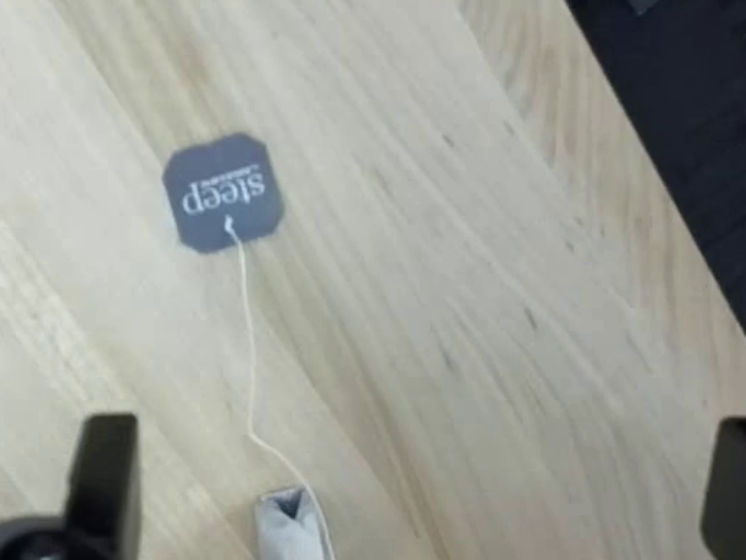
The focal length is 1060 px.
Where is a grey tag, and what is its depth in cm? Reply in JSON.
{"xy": [219, 174], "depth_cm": 27.5}
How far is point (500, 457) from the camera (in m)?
0.302
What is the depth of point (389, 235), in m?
0.282
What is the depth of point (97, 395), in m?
0.288
